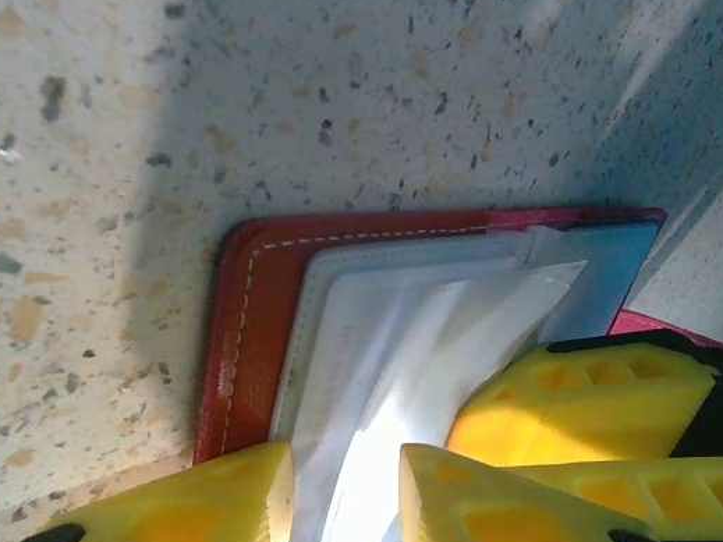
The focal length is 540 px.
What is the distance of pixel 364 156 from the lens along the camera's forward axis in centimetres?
8.3

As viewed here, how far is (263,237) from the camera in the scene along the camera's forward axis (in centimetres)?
7.2

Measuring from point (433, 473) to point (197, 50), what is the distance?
0.063 meters

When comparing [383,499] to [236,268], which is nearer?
[236,268]

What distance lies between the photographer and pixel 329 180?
3.17 inches

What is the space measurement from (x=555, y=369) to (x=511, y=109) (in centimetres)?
7.3

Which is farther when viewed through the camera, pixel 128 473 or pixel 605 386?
pixel 605 386

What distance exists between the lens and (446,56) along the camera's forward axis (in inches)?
3.36

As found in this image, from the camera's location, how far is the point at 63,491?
7.2cm

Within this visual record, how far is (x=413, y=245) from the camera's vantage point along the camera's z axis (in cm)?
9.4

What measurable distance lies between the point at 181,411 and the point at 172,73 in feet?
0.161

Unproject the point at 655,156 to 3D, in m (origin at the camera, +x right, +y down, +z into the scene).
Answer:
(0.089, -0.034, 0.166)

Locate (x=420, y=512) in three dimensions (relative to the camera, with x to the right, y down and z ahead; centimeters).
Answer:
(0.7, 3.1, 6.9)

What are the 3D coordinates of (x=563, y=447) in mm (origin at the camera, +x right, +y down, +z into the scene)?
(51, 44, 138)

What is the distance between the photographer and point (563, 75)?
0.111m

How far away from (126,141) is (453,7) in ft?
0.173

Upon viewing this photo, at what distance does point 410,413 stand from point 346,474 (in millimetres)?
20

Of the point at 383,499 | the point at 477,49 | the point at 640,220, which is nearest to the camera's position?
the point at 477,49

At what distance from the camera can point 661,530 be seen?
3.93 inches

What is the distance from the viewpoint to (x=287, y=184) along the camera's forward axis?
0.075 metres

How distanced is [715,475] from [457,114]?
0.285 ft

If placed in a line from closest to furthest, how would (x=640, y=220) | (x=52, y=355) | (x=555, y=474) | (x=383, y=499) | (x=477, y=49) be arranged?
(x=52, y=355) → (x=477, y=49) → (x=555, y=474) → (x=383, y=499) → (x=640, y=220)

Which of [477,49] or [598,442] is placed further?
[598,442]
